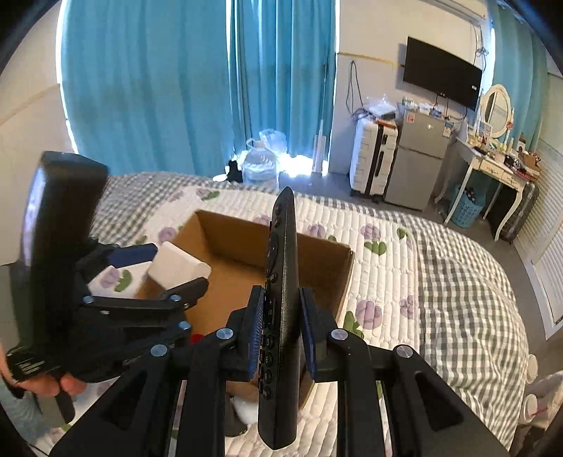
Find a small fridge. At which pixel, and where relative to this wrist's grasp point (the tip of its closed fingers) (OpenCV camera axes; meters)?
(415, 165), offset (1.008, -0.571, 1.219)

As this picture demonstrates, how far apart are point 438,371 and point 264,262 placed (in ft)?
1.020

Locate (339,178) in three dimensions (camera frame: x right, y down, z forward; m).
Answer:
(0.555, -0.550, 1.971)

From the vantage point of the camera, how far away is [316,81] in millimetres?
1544

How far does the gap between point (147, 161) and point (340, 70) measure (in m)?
1.631

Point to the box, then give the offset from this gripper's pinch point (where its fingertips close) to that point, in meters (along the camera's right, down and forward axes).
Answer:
[234, 293], offset (-0.074, 0.053, 0.197)

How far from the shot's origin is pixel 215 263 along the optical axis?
362mm

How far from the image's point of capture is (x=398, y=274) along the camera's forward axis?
0.331 m

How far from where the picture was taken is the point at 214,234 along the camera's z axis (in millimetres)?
321

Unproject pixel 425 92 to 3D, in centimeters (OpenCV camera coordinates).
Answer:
(118.7, -119.1, 119.4)

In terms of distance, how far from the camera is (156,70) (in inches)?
32.33

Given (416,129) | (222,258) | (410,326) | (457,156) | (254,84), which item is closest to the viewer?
(410,326)

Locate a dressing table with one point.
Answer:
(492, 165)

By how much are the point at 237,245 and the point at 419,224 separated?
0.384 meters

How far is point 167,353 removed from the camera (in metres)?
0.060

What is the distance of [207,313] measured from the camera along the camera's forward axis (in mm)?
305

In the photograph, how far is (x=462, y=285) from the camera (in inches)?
11.01

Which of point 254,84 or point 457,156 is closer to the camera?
point 457,156

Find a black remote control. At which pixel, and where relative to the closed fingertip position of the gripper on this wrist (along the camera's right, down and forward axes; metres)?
(279,309), offset (-0.002, -0.002, -0.031)

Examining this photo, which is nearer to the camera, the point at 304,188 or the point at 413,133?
the point at 413,133

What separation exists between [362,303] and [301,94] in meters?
1.935
